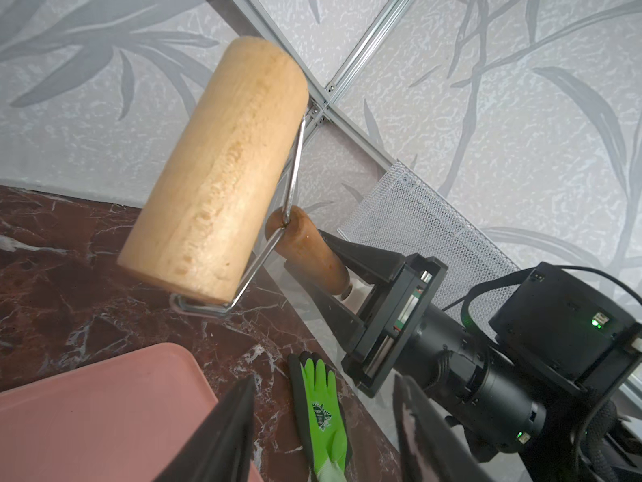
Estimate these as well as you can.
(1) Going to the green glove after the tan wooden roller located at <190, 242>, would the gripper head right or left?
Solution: right
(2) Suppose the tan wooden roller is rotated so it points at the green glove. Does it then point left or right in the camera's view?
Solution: right
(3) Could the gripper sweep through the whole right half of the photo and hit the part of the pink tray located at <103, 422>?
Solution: no
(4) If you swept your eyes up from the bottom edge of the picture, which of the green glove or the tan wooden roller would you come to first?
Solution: the green glove
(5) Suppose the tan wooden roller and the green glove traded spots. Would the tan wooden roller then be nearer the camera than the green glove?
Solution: no
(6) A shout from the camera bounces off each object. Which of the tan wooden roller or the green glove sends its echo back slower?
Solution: the green glove
